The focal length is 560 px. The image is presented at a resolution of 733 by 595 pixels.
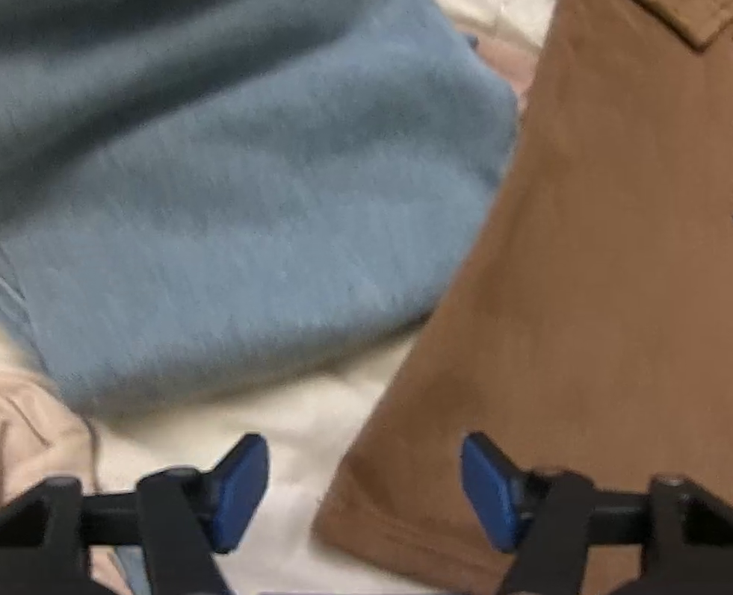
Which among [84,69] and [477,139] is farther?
[477,139]

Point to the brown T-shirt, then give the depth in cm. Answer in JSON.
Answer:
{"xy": [669, 312], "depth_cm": 23.9}

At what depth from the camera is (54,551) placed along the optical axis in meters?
0.064

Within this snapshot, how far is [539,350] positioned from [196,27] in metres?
0.184

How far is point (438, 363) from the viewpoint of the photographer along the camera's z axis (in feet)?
0.654

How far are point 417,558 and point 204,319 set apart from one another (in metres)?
0.114

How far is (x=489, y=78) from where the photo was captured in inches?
8.47

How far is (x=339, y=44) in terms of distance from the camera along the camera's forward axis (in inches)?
8.67

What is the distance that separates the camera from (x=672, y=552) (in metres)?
0.065

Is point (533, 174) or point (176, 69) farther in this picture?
point (533, 174)

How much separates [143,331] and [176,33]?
11.1 cm

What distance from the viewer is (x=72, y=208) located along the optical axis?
0.614ft

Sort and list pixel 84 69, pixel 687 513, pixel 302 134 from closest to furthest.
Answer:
pixel 687 513, pixel 84 69, pixel 302 134

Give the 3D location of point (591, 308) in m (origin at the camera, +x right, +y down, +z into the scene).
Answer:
(0.097, 0.004, 0.226)

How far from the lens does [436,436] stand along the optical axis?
19.7 cm

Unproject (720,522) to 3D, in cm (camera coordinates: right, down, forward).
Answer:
(6.1, 3.8, 7.5)

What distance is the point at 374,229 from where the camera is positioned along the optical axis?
208 mm

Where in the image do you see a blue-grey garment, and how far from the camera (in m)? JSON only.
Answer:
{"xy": [191, 118], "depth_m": 0.197}

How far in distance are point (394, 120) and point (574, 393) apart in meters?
0.132
